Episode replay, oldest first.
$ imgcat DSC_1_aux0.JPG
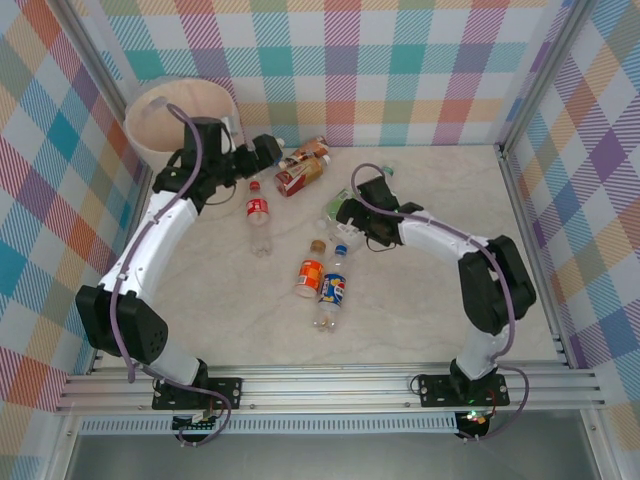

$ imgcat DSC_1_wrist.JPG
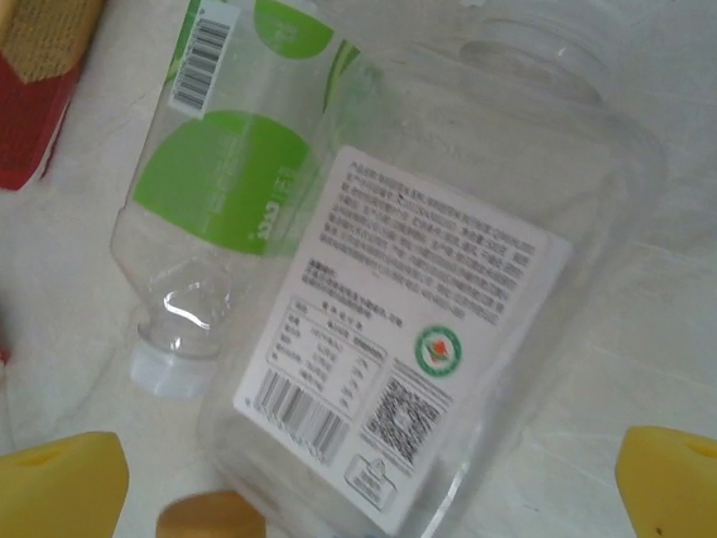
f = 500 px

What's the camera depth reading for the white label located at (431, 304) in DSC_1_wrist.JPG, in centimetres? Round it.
Roughly 12 centimetres from the viewpoint.
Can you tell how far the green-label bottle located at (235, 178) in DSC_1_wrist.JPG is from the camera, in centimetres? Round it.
Close to 15 centimetres.
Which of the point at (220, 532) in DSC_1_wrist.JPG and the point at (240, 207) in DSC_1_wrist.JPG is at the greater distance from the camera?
The point at (220, 532) in DSC_1_wrist.JPG.
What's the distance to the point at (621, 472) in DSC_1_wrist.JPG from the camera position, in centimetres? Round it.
The point at (621, 472) in DSC_1_wrist.JPG sits about 9 centimetres away.
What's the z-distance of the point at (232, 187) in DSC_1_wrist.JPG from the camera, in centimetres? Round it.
I'd estimate 15 centimetres.
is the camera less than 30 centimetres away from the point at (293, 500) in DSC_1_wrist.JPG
Yep.
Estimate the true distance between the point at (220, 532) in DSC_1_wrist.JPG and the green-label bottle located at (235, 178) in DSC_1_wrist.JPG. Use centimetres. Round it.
Roughly 13 centimetres.
